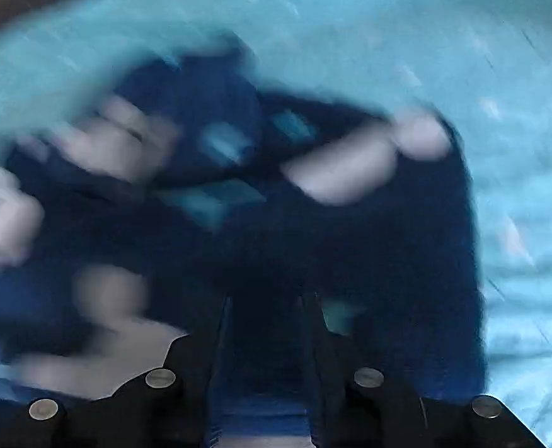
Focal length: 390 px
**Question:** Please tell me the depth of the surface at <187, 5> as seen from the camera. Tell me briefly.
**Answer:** Measured from the camera, the surface at <187, 5> is 60.8 cm away.

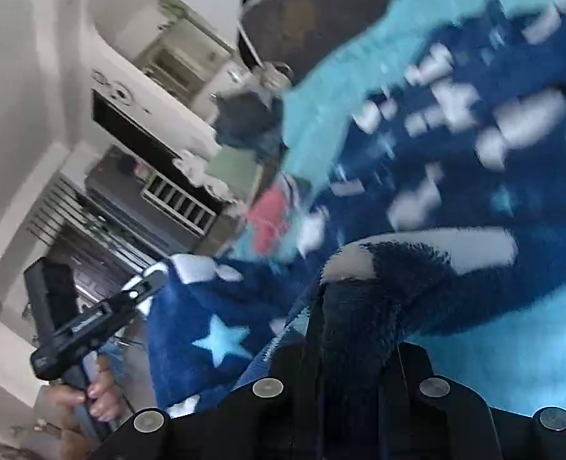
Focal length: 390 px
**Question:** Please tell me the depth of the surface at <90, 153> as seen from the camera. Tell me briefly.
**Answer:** Measured from the camera, the surface at <90, 153> is 428.8 cm away.

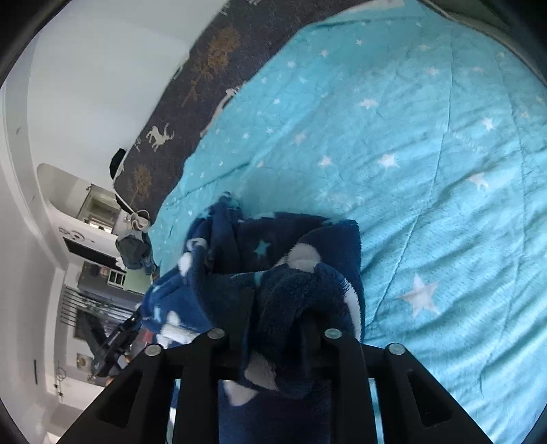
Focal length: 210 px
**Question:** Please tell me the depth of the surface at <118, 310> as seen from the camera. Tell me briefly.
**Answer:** Measured from the camera, the surface at <118, 310> is 332.9 cm away.

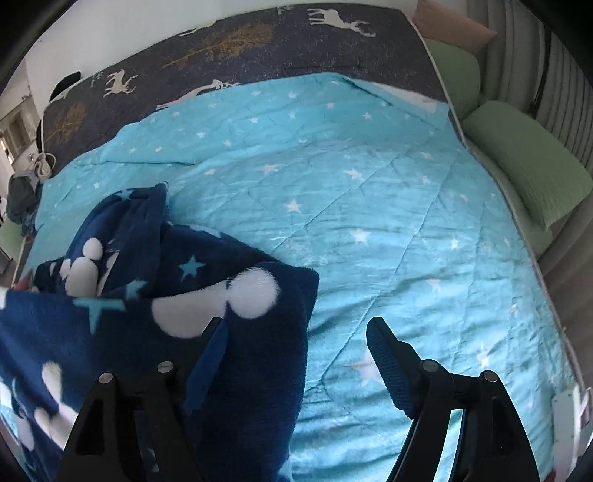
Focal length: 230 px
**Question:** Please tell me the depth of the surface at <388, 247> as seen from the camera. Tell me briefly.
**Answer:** Measured from the camera, the surface at <388, 247> is 21.3 cm away.

